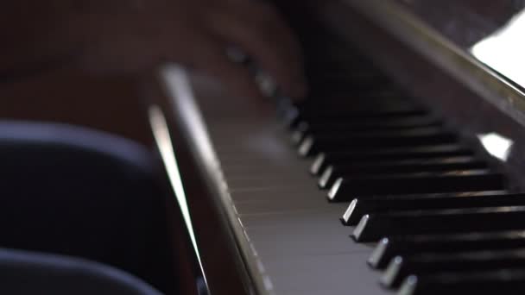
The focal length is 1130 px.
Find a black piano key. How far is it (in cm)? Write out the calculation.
Location: (427, 203)
Endpoints: (344, 212), (524, 197)
Size in the image = √((524 - 344)² + (212 - 197)²) = 181 px
Actual size ≈ 8.0 cm
Distance from the camera = focal length × actual size / size in the image = 1130 × 8.0 / 181 = 49.9 cm
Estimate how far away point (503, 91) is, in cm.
51.4
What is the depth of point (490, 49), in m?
0.515
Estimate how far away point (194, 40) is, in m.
0.724
